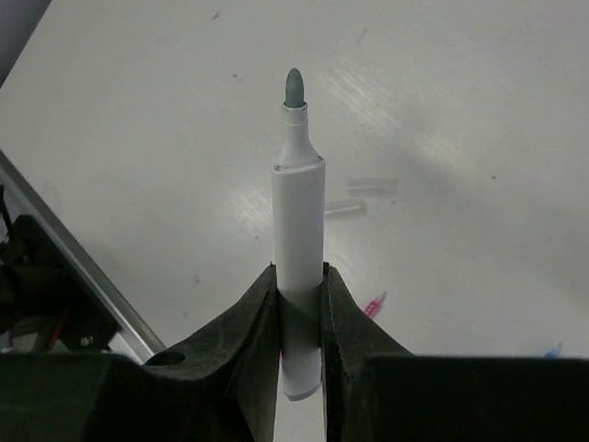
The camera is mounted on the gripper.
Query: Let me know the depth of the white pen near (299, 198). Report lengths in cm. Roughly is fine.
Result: 10cm
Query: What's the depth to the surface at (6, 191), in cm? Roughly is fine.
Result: 58cm
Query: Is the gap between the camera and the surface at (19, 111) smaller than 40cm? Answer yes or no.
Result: No
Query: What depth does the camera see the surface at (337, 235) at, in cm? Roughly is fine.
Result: 42cm
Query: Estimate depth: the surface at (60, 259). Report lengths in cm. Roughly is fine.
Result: 54cm
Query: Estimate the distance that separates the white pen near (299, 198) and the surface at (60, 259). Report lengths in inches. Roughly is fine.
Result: 20in
